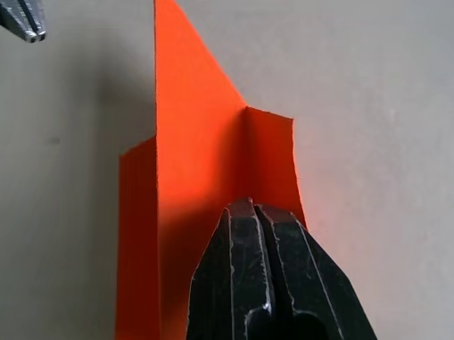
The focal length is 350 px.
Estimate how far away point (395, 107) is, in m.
0.176
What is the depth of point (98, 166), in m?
0.146
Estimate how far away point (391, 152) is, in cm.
16.3
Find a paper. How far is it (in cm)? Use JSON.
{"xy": [219, 150], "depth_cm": 12.1}
